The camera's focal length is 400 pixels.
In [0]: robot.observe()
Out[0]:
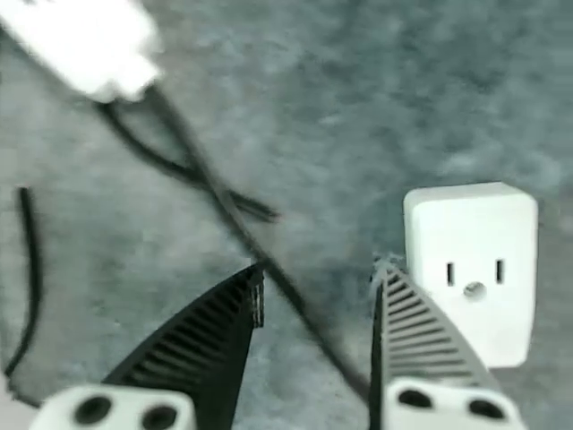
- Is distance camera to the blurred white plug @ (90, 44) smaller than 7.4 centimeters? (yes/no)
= no
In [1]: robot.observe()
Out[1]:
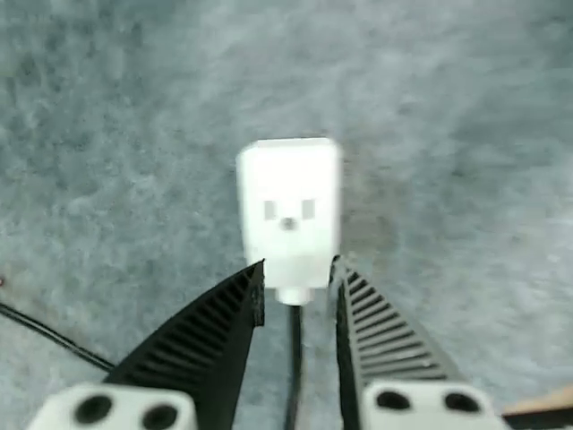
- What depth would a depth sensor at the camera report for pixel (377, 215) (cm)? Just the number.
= 14.2
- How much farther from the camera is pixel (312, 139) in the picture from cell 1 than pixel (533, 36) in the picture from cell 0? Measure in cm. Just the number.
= 3.3
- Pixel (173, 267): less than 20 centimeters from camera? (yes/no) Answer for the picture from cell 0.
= yes
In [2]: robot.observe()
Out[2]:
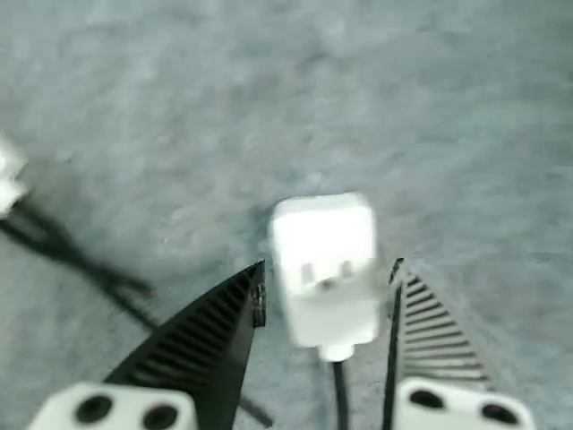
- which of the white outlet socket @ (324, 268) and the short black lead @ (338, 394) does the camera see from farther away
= short black lead
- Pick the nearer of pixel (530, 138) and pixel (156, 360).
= pixel (156, 360)
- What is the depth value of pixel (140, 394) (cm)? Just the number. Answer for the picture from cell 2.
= 7.4
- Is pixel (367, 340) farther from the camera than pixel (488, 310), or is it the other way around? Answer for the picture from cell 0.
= pixel (367, 340)
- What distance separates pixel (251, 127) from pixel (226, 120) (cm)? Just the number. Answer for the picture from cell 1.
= 0.9
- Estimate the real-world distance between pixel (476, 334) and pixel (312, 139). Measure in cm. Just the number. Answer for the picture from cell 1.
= 9.5
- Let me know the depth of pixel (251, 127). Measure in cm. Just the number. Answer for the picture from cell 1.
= 13.8
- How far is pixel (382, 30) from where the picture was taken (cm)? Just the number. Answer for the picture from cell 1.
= 12.3
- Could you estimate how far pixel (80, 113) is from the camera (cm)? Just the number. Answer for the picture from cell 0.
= 13.6
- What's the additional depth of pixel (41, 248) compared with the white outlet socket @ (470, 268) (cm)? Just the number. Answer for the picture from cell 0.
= 4.4
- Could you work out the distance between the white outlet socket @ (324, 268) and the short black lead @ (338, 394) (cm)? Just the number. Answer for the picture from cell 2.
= 7.5
